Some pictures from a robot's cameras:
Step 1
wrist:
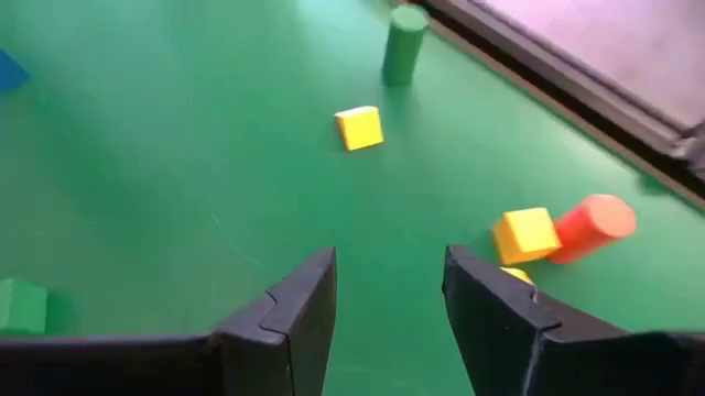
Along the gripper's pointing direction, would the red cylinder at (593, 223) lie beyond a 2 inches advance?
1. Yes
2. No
1.
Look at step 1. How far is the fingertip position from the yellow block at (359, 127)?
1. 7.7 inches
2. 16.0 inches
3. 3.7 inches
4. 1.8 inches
1.
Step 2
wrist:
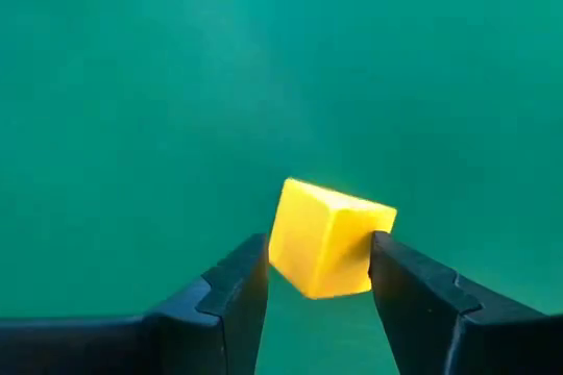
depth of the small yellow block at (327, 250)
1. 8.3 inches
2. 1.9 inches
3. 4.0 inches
3.
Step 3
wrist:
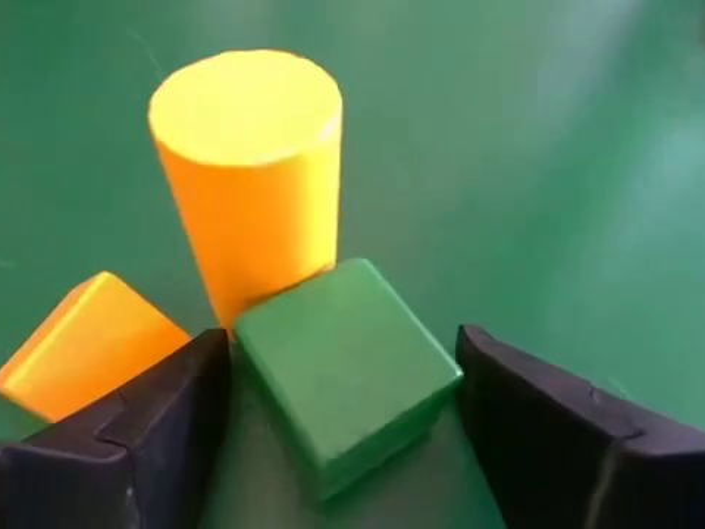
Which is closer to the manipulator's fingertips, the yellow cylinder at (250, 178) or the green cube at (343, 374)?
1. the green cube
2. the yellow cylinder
1.
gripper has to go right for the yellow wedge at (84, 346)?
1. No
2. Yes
1.
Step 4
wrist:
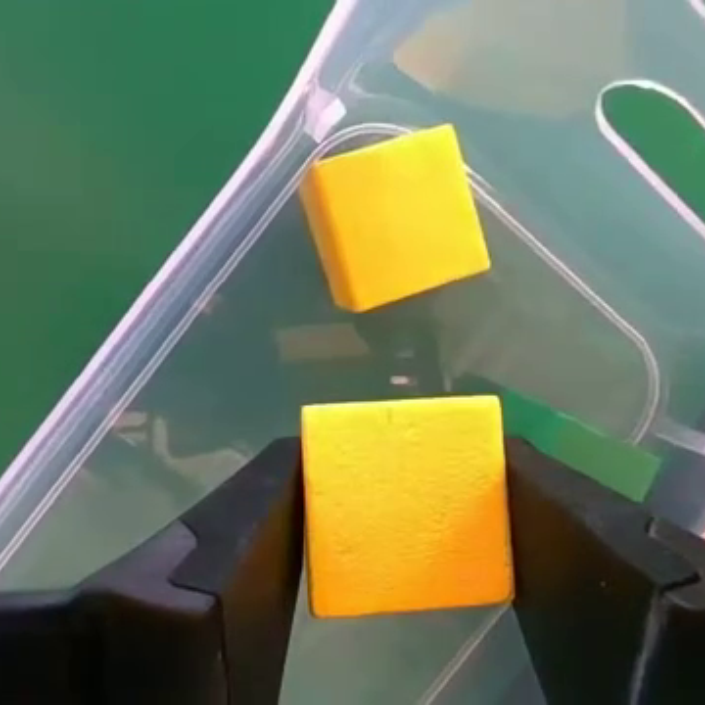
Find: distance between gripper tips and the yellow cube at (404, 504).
0.8 inches.
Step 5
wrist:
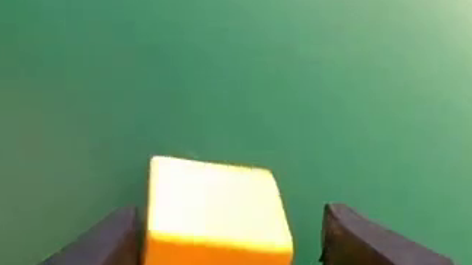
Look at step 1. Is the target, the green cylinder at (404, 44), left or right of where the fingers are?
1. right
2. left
1.
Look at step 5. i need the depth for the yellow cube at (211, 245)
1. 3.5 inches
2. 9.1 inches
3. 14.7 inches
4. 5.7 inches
1.
